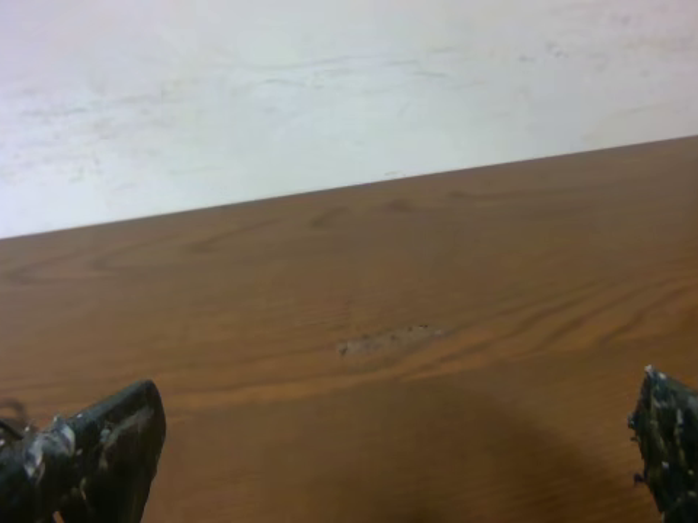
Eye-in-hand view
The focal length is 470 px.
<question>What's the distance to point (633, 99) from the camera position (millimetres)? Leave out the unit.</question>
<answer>555</answer>
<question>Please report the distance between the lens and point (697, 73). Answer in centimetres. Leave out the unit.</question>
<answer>54.0</answer>
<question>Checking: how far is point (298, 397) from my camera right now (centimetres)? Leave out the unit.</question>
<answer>32.4</answer>
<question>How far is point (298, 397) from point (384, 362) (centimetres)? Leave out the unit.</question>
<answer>6.4</answer>
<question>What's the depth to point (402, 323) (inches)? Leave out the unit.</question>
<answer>14.5</answer>
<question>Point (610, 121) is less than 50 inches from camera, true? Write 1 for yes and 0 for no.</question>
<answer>1</answer>
